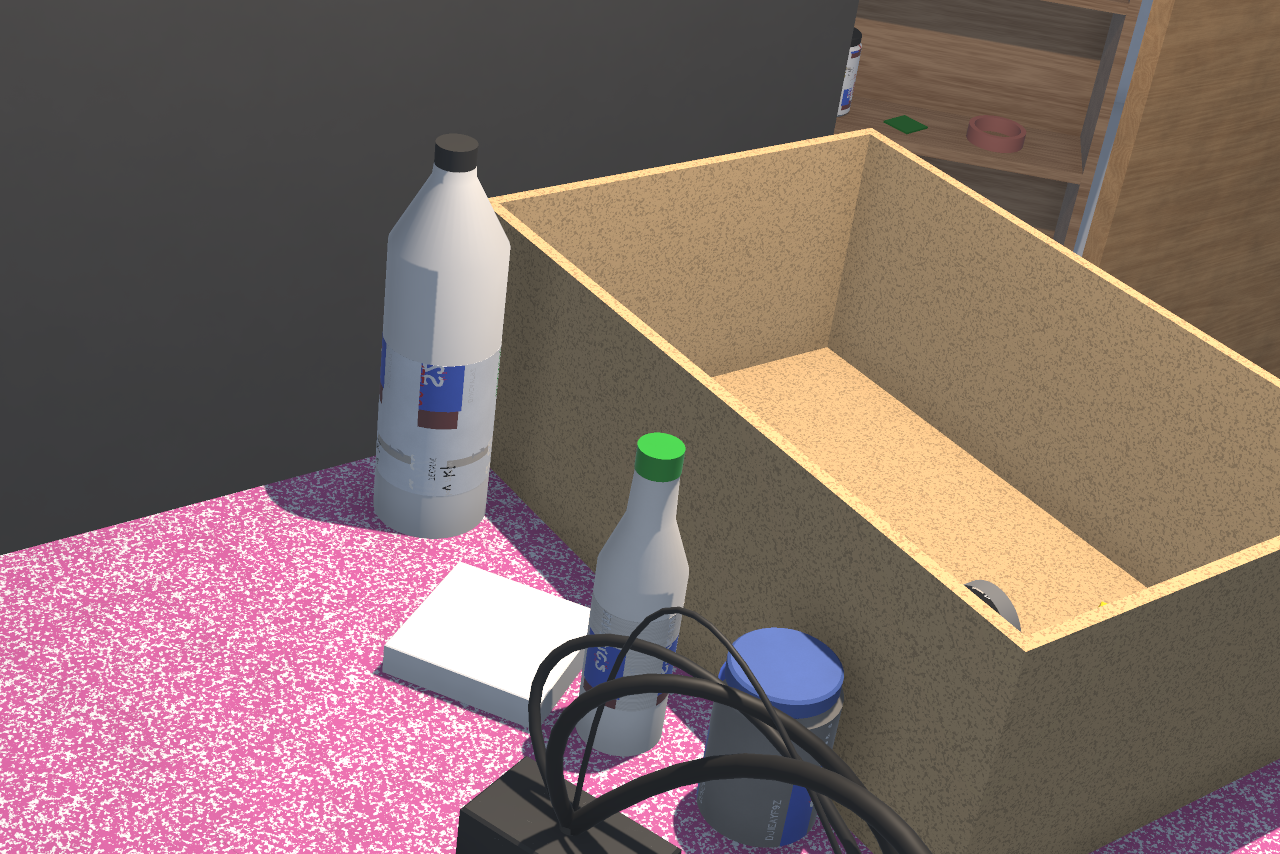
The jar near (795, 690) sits 4 ft from the camera.
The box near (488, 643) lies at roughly 4 ft from the camera.
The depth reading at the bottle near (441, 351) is 4 ft.
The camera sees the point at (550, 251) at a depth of 5 ft.
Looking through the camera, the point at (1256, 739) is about 4 ft away.
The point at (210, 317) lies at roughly 6 ft from the camera.
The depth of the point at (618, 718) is 4 ft.
